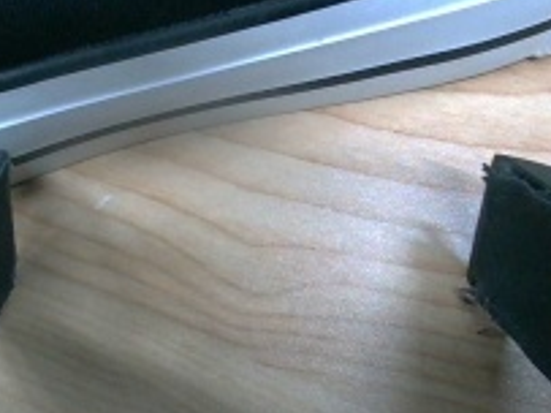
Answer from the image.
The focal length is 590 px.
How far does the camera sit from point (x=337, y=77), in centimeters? 10.6cm
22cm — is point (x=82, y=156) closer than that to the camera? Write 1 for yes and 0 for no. 1
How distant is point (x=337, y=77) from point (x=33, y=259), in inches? 2.4in
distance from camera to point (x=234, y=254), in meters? 0.103m
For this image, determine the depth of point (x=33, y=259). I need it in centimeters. 9.8cm
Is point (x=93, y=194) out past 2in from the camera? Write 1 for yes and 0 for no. 1
